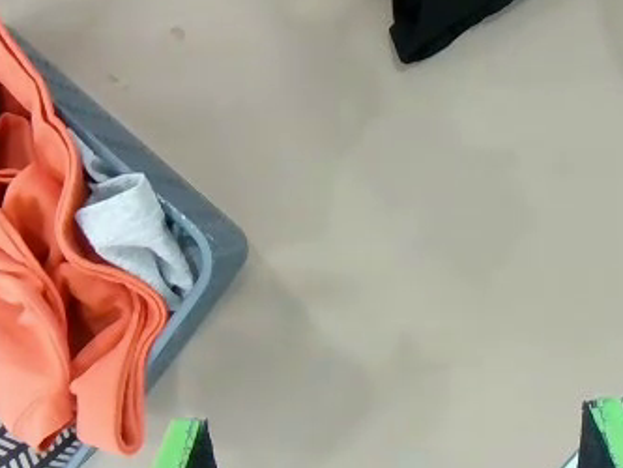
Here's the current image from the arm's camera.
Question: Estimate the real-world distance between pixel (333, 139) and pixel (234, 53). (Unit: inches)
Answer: Pixel (234, 53) lies at a distance from pixel (333, 139) of about 3.7 in.

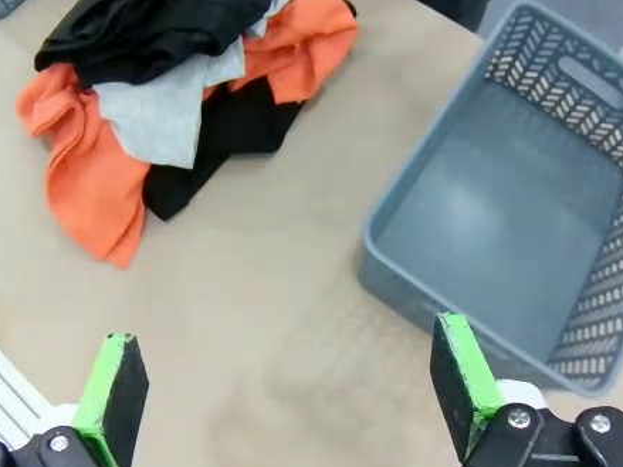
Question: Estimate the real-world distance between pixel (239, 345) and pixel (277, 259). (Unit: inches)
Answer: Pixel (277, 259) lies at a distance from pixel (239, 345) of about 3.4 in.

